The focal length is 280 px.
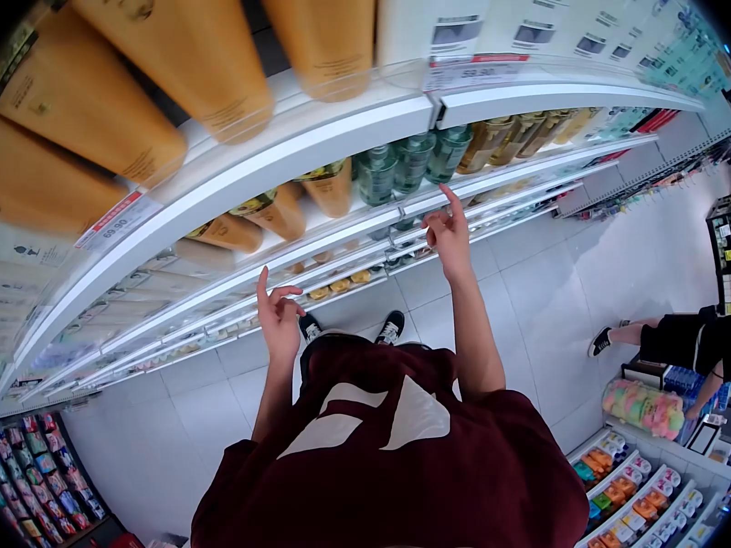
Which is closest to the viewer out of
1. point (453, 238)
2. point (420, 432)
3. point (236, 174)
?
point (236, 174)

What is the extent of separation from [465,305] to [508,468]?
27.4 cm

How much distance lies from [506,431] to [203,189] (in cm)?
39.1

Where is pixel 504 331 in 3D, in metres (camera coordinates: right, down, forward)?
(0.818, 0.332, 1.483)

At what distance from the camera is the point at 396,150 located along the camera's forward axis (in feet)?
1.247

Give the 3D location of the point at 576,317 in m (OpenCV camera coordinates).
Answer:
(1.361, 0.273, 1.416)

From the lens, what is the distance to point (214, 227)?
1.124 feet

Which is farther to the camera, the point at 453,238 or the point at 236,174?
the point at 453,238

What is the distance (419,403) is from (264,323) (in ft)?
0.867

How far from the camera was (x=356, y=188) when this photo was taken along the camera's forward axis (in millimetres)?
498

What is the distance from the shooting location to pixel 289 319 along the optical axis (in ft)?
1.382

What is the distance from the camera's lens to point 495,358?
41.6 cm

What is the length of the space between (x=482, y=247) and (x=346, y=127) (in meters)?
1.463

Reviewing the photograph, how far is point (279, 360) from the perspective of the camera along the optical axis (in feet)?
1.349

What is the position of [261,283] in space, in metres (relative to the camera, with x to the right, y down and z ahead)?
(-0.170, 0.015, 0.440)

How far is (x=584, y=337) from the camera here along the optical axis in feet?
4.624

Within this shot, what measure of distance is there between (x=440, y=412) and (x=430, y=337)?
1.246m

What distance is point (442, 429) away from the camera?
247 mm

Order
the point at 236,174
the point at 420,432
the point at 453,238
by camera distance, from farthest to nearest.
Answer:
the point at 453,238
the point at 420,432
the point at 236,174

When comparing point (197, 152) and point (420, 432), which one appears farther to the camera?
point (420, 432)

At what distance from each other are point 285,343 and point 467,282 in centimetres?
30.2

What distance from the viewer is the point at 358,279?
3.991 ft
